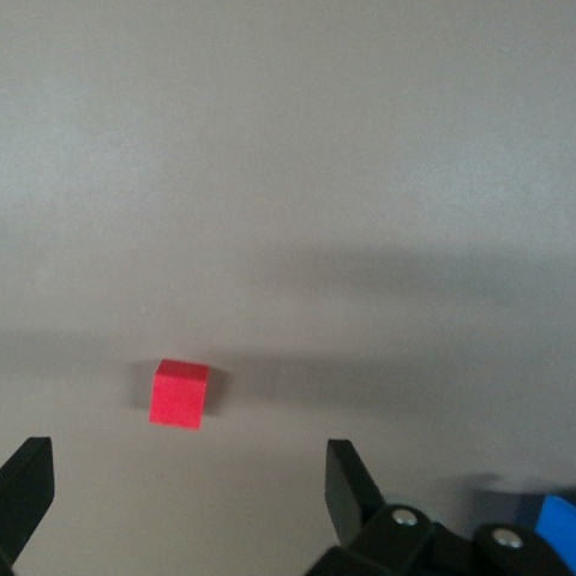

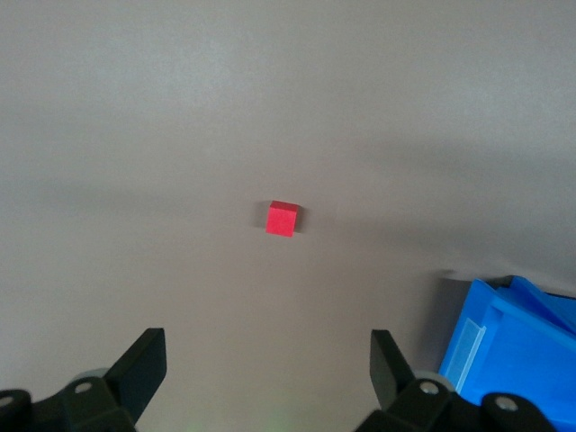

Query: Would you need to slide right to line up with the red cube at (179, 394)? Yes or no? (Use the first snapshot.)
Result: no
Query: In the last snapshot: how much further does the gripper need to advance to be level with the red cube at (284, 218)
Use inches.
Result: Depth-wise, along the approach, the red cube at (284, 218) lies in front of the fingers by 11.2 in.
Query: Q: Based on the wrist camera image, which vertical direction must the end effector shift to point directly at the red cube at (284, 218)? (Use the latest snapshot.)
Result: In image space, the end effector points at the red cube at (284, 218) after moving up.
